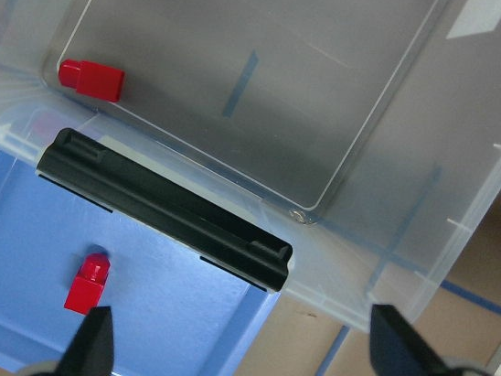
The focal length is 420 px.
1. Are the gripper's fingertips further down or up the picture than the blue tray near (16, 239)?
The gripper's fingertips are further down in the picture.
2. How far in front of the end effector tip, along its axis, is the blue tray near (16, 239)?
About 28.0 cm, forward only.
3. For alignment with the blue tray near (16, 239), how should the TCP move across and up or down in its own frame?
Shift 21.6 cm left and 5.7 cm down.
